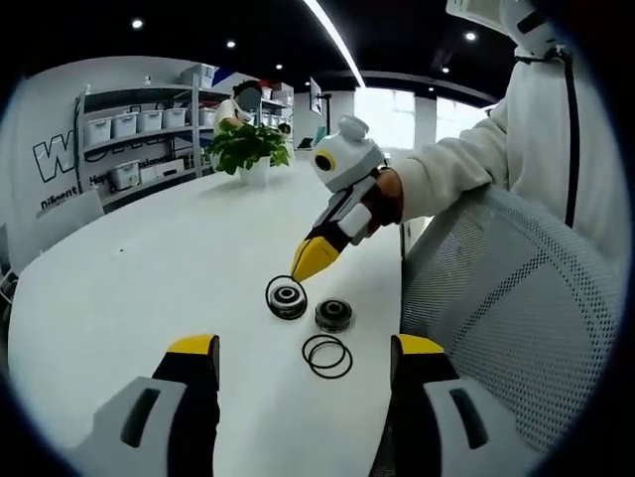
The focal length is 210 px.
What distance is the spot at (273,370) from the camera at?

Approximately 176 mm.

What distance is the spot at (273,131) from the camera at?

Approximately 816 mm.

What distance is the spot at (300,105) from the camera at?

Approximately 4997 mm.

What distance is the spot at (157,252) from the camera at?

Approximately 366 mm.

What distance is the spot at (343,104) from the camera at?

Approximately 4802 mm.

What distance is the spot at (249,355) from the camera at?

Approximately 190 mm.

